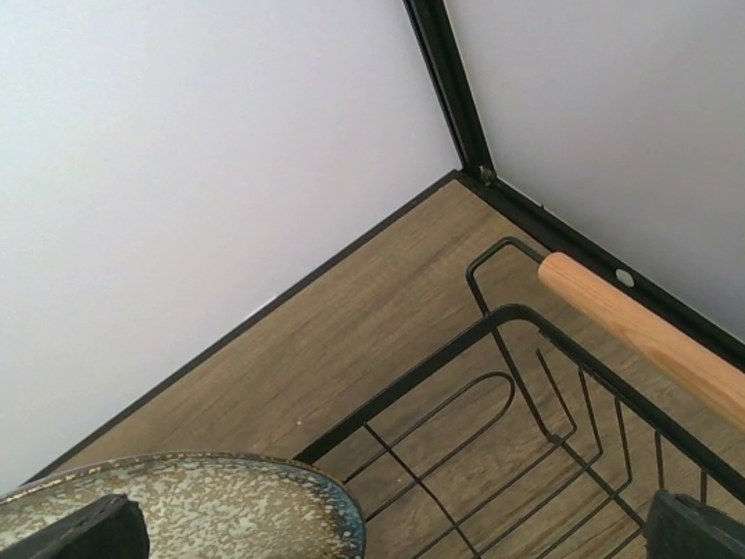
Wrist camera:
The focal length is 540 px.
How far must the end effector move forward until its tips are level with the wooden rod handle in centimetres? Leave out the unit.
12.5
Left or right of the claw is the wooden rod handle?
right
